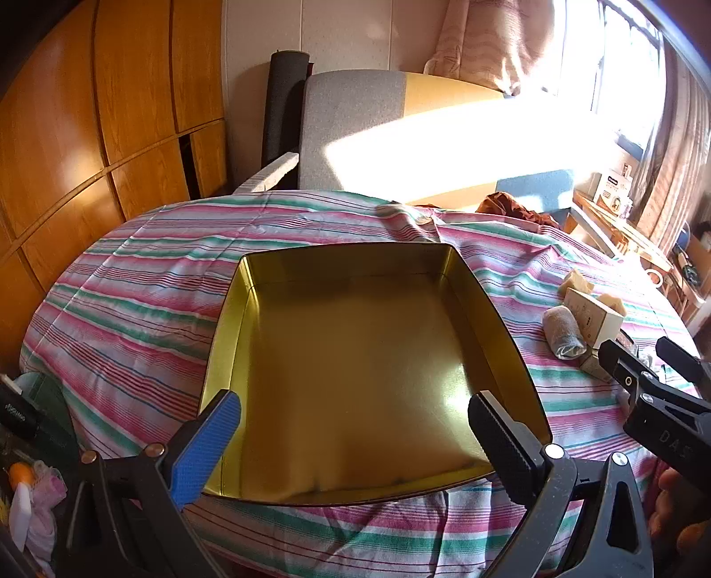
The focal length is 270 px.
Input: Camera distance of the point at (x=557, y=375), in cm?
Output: 26.1
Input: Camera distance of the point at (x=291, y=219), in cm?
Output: 47.3
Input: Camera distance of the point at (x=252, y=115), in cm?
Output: 100.7
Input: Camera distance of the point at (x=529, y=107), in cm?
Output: 66.5
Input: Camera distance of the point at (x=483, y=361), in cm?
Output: 27.5
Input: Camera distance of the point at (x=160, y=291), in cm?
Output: 34.6
